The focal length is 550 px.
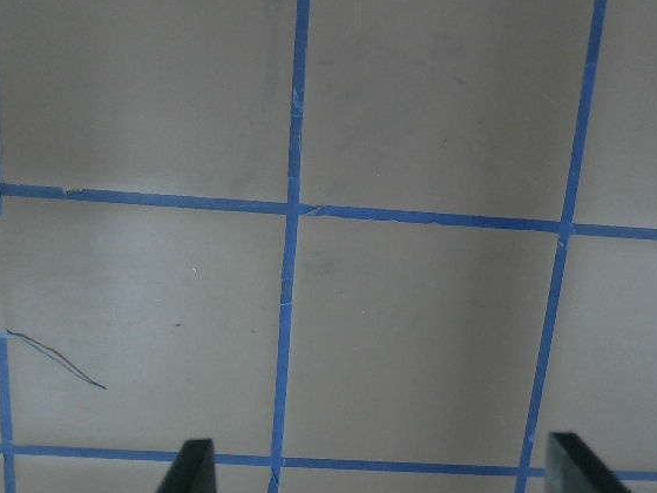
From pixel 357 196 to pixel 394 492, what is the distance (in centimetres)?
29.0

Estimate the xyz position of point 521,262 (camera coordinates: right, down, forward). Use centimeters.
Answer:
(17.0, 1.4, 48.0)

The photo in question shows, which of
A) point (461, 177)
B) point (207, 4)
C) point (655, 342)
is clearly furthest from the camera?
point (655, 342)

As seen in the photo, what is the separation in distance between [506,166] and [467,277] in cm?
10.2

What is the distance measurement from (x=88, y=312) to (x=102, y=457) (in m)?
0.141

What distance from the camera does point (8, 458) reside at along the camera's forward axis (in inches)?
19.87

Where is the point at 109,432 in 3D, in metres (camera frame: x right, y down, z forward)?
(-0.201, 0.171, 0.502)

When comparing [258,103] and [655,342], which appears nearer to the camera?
[258,103]

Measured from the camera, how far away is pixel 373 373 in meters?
0.498

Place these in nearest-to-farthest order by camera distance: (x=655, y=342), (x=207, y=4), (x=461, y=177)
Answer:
1. (x=207, y=4)
2. (x=461, y=177)
3. (x=655, y=342)

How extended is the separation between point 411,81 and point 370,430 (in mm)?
315

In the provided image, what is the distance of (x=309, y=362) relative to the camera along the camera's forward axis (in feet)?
1.619

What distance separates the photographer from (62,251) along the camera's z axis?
18.34 inches

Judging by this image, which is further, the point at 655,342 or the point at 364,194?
the point at 655,342

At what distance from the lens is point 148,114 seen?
444 mm

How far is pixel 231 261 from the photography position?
1.548 feet

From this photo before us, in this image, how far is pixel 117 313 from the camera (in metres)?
0.479

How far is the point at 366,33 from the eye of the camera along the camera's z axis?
1.429 ft

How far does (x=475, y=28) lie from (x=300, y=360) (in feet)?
1.042

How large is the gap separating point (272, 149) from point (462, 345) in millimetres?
243

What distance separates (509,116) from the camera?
453 millimetres

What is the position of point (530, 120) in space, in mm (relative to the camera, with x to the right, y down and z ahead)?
(169, -105, 454)

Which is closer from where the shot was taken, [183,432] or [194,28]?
[194,28]
